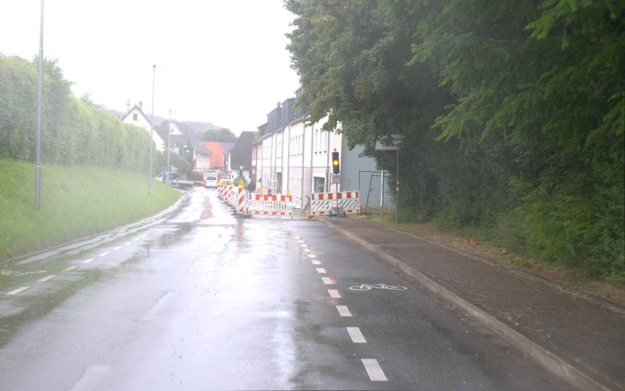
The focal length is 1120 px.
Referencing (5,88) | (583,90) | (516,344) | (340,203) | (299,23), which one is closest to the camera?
(516,344)

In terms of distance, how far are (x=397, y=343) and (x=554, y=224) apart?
555 cm

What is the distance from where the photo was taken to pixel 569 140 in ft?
53.5

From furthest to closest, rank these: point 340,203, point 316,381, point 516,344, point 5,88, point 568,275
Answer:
point 340,203 > point 5,88 > point 568,275 > point 516,344 > point 316,381

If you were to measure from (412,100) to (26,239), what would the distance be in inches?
605

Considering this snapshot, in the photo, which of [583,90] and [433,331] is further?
[583,90]

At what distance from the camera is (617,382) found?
7.86 m

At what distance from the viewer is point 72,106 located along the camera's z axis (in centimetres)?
4913

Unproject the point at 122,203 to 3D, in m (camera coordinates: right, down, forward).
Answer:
(-7.38, 0.48, 43.78)

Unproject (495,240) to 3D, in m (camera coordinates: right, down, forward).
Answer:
(4.18, 1.10, 25.08)

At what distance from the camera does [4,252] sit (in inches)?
776

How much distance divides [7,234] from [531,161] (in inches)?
389

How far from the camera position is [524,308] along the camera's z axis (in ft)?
40.5

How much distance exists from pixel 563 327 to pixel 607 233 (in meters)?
4.49

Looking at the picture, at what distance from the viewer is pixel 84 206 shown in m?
33.5

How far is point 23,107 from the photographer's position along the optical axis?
39.0 metres

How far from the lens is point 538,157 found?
1943 cm

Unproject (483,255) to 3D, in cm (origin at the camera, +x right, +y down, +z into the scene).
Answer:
(327, 120, 2106)

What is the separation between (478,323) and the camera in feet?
39.5

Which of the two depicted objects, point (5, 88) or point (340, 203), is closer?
point (5, 88)

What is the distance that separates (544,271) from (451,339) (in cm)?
687

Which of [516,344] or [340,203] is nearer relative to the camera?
[516,344]

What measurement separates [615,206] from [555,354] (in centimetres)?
683
